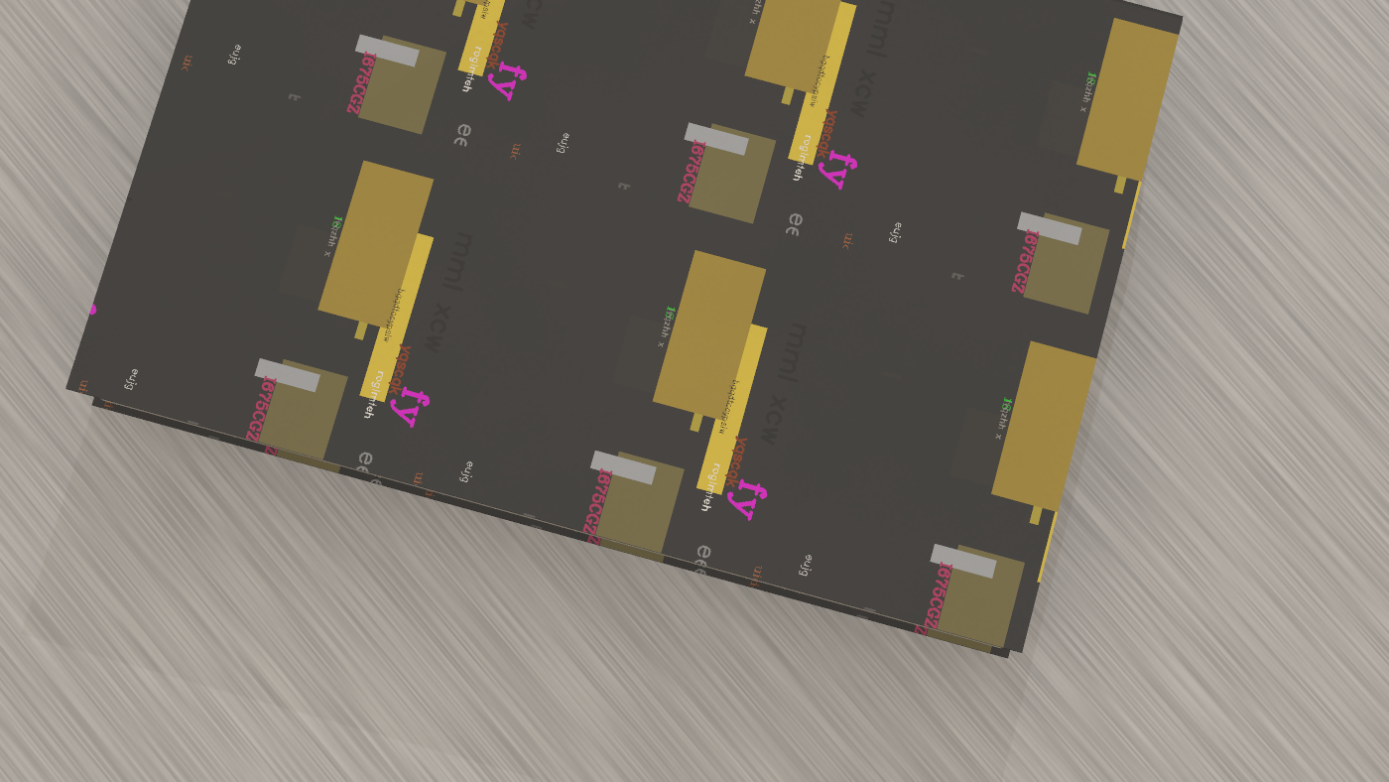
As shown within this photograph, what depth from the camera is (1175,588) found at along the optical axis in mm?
490

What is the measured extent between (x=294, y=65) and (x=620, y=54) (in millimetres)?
65

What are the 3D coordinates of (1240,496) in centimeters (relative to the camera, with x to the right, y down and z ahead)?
(11.1, 2.2, 49.3)

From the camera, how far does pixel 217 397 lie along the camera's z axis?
18.67 inches

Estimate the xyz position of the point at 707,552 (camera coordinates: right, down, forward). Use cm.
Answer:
(0.3, 3.1, 46.9)

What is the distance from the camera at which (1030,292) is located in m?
0.478

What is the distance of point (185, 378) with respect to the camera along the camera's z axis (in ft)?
1.558

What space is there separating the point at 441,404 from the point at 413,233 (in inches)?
1.37

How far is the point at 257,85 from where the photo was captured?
484 millimetres

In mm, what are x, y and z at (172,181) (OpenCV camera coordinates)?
(-104, -42, 481)

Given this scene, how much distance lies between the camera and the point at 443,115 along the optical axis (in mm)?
483

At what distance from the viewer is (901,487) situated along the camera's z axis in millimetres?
471

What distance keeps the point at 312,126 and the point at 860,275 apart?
0.113 meters

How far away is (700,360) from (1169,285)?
0.101m

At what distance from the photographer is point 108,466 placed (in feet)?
1.621

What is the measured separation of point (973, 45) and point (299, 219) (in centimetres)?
13.9

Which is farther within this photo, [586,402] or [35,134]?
[35,134]

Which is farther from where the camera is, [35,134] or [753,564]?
[35,134]

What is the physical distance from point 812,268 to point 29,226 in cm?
16.3

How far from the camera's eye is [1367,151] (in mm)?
505
